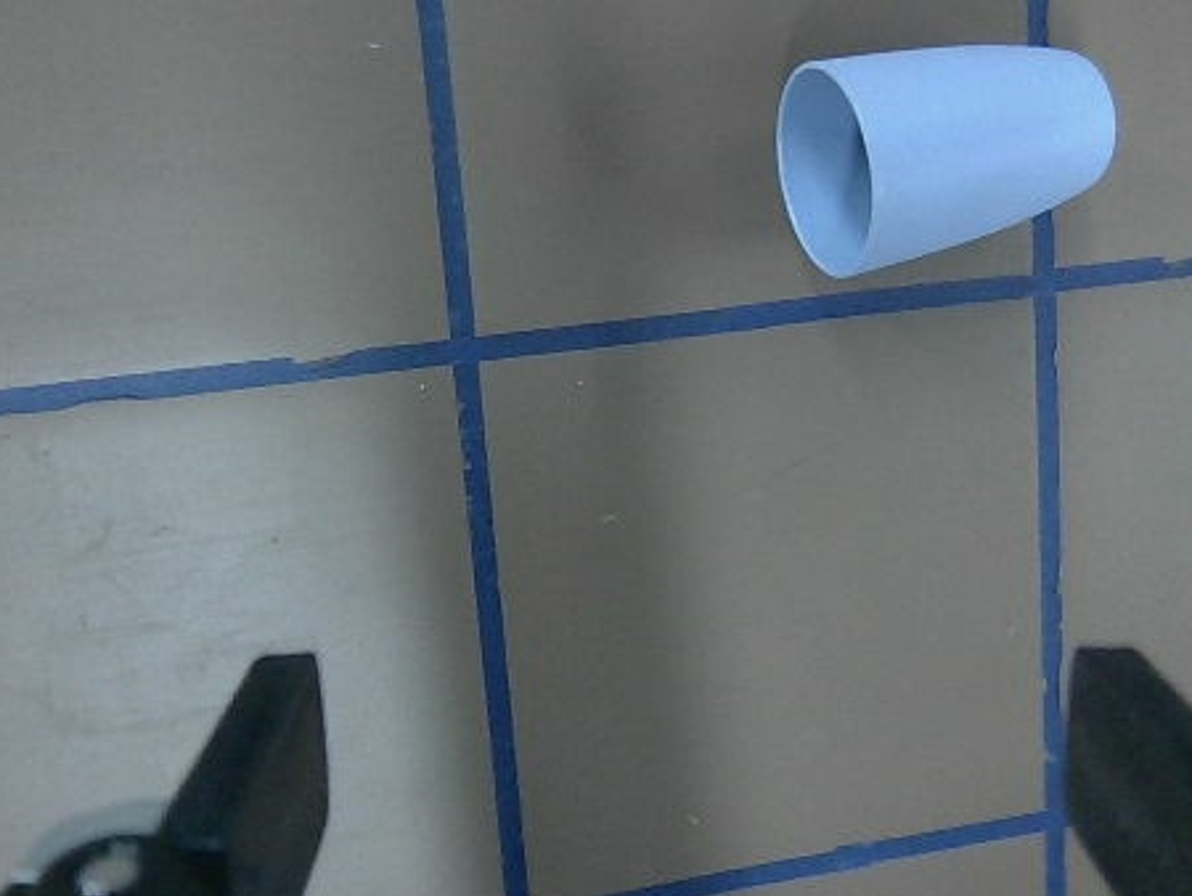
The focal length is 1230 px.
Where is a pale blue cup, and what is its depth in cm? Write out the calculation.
Location: (915, 155)
Edges: (779, 176), (1112, 128)
Size in pixels = sqrt((1112 - 779)^2 + (176 - 128)^2) = 336 px
Actual size: about 12.1 cm
Distance = focal length * actual size / size in pixels = 1230 * 12.1 / 336 = 44.3 cm
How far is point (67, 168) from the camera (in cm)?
41.7
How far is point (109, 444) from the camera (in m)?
0.429
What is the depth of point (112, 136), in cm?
42.0
